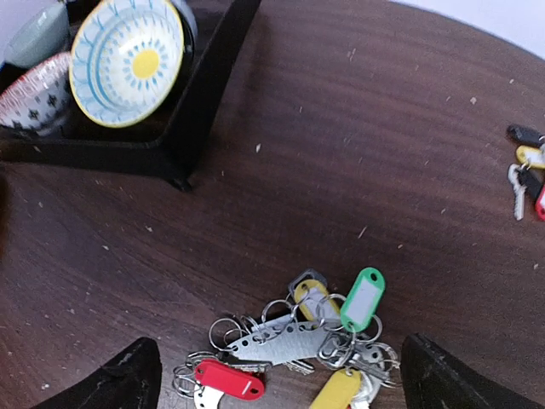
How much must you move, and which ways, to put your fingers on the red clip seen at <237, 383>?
Left by 2.8 cm / down by 8.8 cm / forward by 4.0 cm
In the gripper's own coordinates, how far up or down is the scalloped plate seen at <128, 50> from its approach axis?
Up by 13.2 cm
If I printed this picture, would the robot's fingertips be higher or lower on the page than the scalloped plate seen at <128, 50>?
Lower
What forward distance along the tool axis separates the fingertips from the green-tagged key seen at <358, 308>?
Roughly 7.0 cm
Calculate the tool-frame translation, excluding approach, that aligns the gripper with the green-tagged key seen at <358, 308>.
Right by 5.2 cm / down by 4.6 cm
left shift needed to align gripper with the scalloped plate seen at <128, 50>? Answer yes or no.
Yes
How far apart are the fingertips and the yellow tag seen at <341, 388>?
Roughly 10.3 cm
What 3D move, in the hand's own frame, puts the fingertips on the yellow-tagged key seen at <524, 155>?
Right by 24.3 cm / up by 4.6 cm / forward by 14.7 cm
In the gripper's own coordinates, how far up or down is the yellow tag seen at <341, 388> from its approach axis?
Down by 8.8 cm
